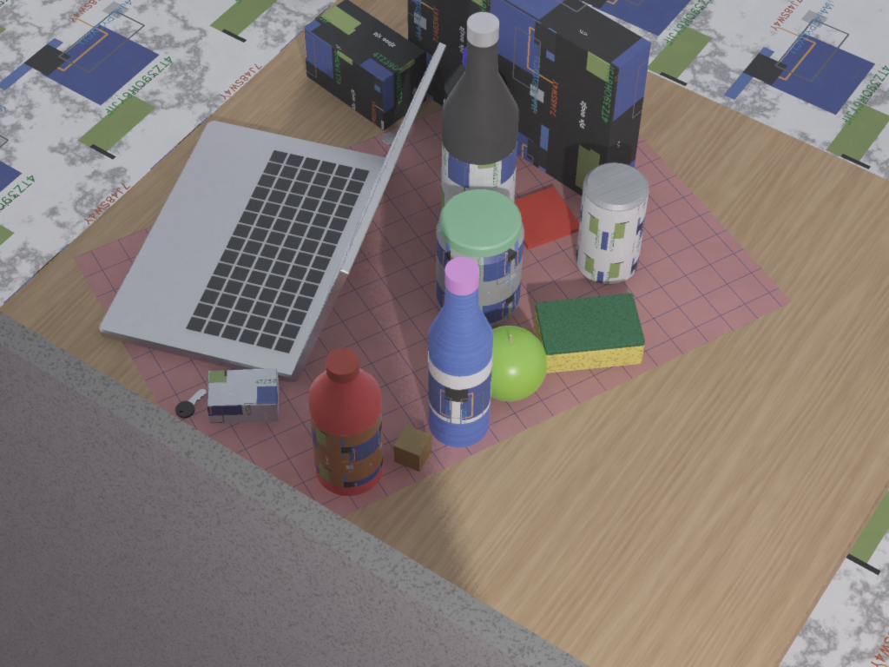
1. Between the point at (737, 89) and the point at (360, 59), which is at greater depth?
The point at (737, 89).
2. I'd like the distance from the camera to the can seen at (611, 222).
5.6 ft.
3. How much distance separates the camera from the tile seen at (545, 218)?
6.0 ft.
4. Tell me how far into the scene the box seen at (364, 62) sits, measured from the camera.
6.2 ft.
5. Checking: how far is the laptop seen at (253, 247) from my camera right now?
5.9 ft.
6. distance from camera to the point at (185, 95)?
9.9 ft.
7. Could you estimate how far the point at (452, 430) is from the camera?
5.3 ft.
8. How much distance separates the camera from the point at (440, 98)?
6.3 ft.
